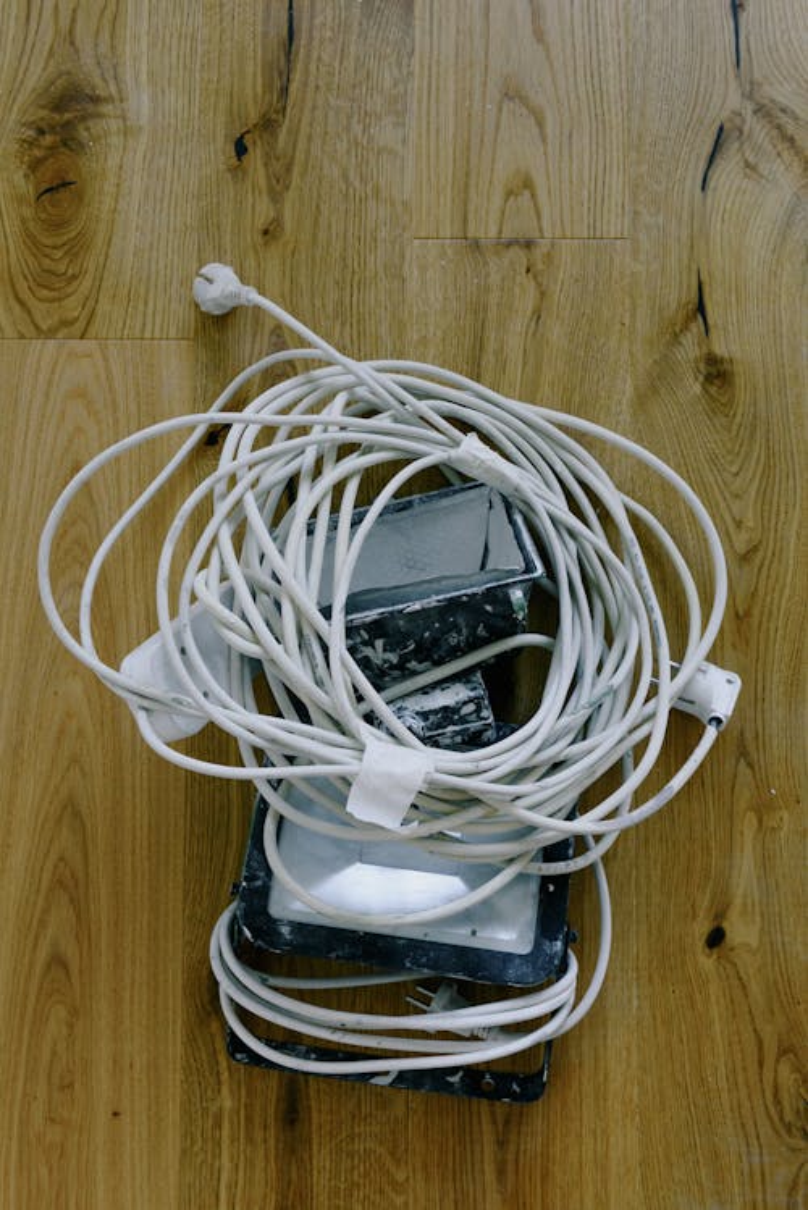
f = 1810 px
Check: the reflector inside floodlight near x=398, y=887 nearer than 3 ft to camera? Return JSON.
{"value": false}
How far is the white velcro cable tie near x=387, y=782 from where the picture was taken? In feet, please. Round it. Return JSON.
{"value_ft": 4}
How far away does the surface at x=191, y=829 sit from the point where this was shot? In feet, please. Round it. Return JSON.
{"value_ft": 5}
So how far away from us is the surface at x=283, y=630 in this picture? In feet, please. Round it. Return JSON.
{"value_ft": 4}
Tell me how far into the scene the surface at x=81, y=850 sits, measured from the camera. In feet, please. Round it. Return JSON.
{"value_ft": 5}
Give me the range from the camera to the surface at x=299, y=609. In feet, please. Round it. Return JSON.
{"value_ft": 4}
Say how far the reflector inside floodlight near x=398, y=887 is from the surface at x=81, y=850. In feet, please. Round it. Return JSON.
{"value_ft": 1}
